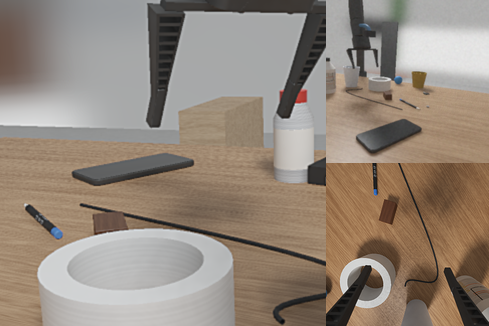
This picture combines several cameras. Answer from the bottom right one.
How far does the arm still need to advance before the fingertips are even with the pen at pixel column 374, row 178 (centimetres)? 17.1 cm
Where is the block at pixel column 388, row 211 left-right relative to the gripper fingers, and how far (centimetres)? left by 4.5 cm
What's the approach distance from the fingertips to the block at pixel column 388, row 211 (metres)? 0.122 m
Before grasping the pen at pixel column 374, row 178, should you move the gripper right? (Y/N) N
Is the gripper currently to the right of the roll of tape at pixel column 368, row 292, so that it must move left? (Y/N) Y
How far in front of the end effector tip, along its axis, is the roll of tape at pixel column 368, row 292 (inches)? 1.7 in
